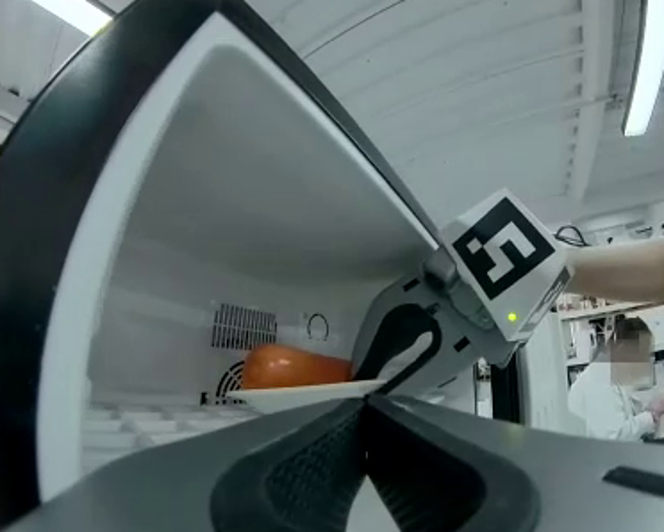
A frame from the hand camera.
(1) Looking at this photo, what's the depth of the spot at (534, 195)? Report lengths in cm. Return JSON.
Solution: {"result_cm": 256.9}
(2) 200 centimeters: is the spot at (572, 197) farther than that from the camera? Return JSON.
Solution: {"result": true}
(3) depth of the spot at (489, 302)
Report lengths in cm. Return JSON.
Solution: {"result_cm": 15.6}
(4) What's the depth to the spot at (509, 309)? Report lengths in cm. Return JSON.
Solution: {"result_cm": 14.7}
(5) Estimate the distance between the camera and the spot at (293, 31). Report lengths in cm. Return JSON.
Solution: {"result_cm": 131.5}
